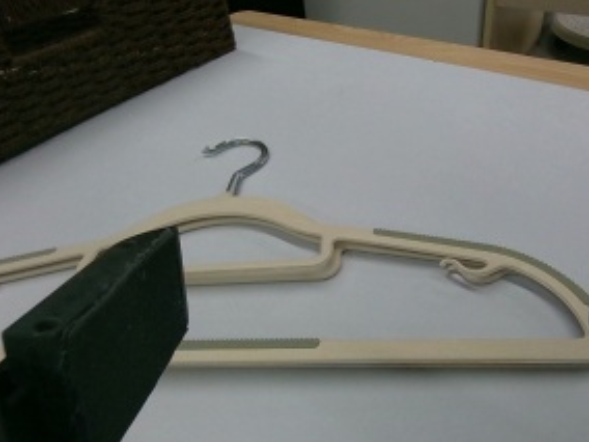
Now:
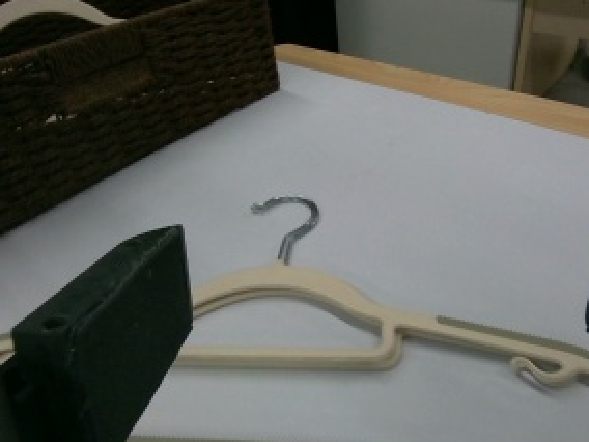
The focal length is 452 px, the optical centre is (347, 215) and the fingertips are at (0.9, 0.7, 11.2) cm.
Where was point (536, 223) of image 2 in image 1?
[477, 151]
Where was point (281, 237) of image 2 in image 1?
[230, 174]
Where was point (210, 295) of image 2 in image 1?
[160, 225]
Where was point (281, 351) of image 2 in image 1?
[224, 266]
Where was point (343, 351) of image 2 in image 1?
[282, 263]
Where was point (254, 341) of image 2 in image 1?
[200, 261]
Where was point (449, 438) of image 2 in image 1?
[379, 330]
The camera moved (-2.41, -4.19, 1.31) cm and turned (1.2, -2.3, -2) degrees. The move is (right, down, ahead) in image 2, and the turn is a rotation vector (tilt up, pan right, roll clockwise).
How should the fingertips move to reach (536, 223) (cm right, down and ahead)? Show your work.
Same point in image 1: (477, 151)
Lens distortion: small
With the camera's turn undone = (477, 151) rotated by (-1.2, 2.3, 2) degrees = (499, 165)
Disparity in y = 165 - 223 = -58 px
Pixels from centre = 165 - 215 = -50 px
Depth = (focal length * move down - pixels from centre * move ahead) / disparity = (452 * (-4.19) - (-50) * 1.31) / (-58) = (-1893.88 - (-65.5)) / (-58) = -1828.38 / (-58) = 31.5 cm
Right of the camera = (x - centre x) * depth / focal length = (536 - 347) * 31.5 / 452 = 13.2 cm
Down from the camera = (y - centre y) * depth / focal length = (223 - 215) * 31.5 / 452 = 0.6 cm
Offset = (right, down, depth) - fingertips = (13.2, 0.6, 31.5) - (0.9, 0.7, 11.2) = (12.3, -0.1, 20.3) cm
Would the fingertips close on that exact spot? no
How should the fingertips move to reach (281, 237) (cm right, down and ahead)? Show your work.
Same point in image 1: (230, 174)
Lens distortion: small
With the camera's turn undone = (230, 174) rotated by (-1.2, 2.3, 2) degrees = (251, 180)
Disparity in y = 180 - 237 = -57 px
Pixels from centre = 180 - 215 = -35 px
Depth = (focal length * move down - pixels from centre * move ahead) / disparity = (452 * (-4.19) - (-35) * 1.31) / (-57) = (-1893.88 - (-45.85)) / (-57) = -1848.03 / (-57) = 32.4 cm
Right of the camera = (x - centre x) * depth / focal length = (281 - 347) * 32.4 / 452 = -4.7 cm
Down from the camera = (y - centre y) * depth / focal length = (237 - 215) * 32.4 / 452 = 1.6 cm
Offset = (right, down, depth) - fingertips = (-4.7, 1.6, 32.4) - (0.9, 0.7, 11.2) = (-5.6, 0.9, 21.2) cm
Would the fingertips close on that exact spot? no
